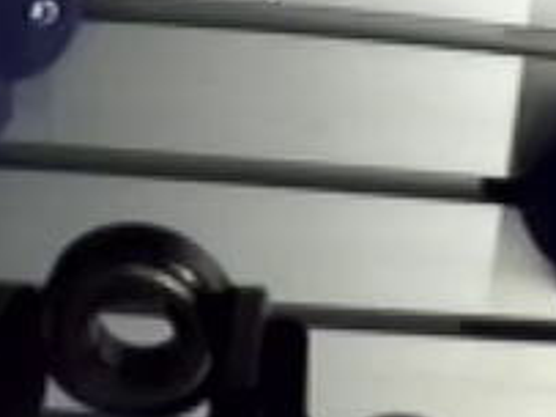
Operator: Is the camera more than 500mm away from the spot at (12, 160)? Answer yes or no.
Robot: No
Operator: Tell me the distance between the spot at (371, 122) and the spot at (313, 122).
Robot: About 18mm
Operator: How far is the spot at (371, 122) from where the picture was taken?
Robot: About 327mm
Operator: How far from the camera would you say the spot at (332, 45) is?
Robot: About 318mm
